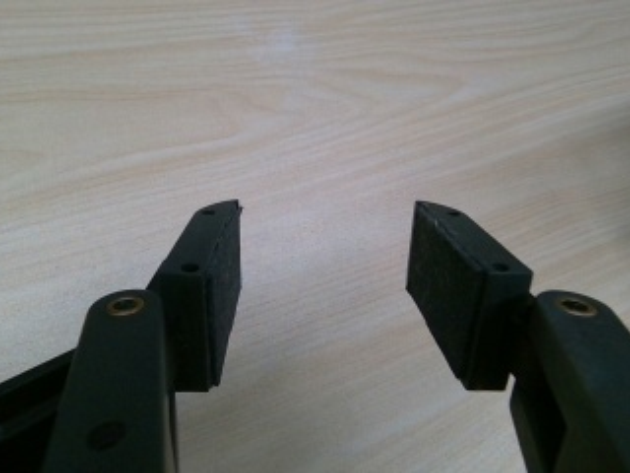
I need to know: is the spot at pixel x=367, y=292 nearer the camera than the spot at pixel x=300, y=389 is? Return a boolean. false
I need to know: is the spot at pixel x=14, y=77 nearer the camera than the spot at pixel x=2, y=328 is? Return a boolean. false
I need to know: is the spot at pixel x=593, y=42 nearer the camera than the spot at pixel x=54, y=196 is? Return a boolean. false
